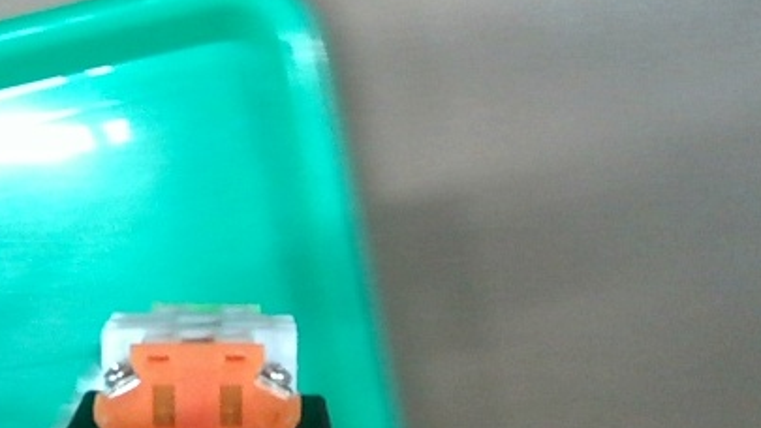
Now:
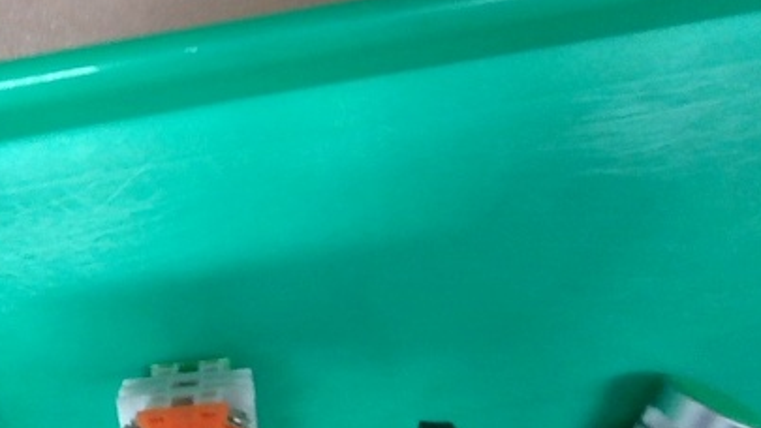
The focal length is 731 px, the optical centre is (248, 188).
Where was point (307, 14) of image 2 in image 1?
out of view
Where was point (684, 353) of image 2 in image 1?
hidden
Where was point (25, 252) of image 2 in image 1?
out of view
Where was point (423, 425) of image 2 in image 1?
on the gripper
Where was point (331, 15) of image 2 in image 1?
out of view
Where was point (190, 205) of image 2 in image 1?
out of view
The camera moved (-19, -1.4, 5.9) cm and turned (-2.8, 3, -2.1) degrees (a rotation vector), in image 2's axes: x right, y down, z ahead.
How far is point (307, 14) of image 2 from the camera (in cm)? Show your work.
Same point in image 1: out of view, so can't triangulate
Depth by eye ≈ 17.8 cm
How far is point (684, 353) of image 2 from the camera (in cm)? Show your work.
Same point in image 1: hidden, so can't triangulate
Depth by eye ≈ 22.1 cm
